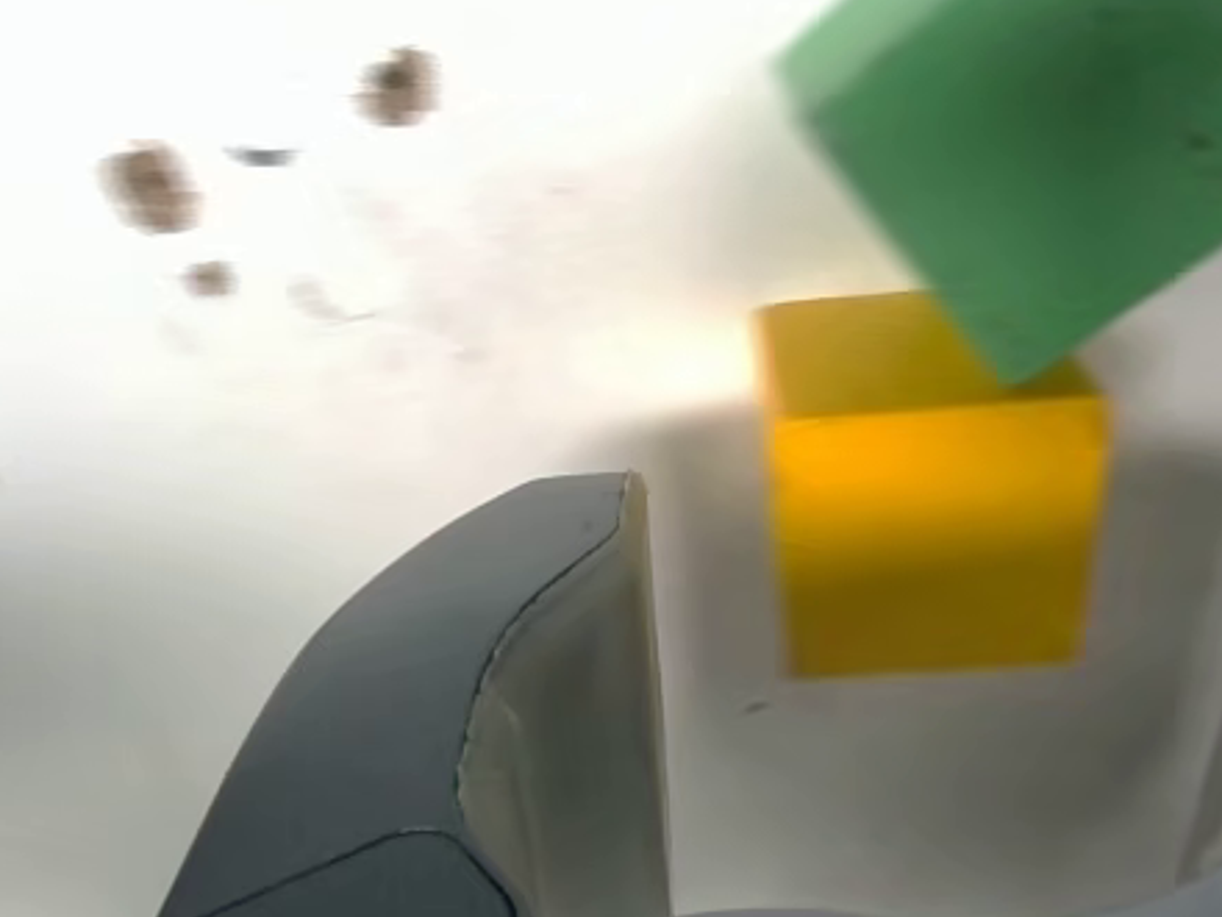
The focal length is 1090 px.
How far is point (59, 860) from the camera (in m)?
0.236
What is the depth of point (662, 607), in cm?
19.3
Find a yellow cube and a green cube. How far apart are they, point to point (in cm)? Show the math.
Yellow cube: pixel (934, 487), depth ≈ 13.2 cm
Green cube: pixel (1059, 104), depth ≈ 10.8 cm
Difference in the image plane ≈ 3.7 cm
Depth difference = 13.2 − 10.8 = 2.4 cm
Distance = √(difference in the image plane² + depth difference²) = √(3.7² + 2.4²) = 4.4 cm
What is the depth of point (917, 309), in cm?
15.2
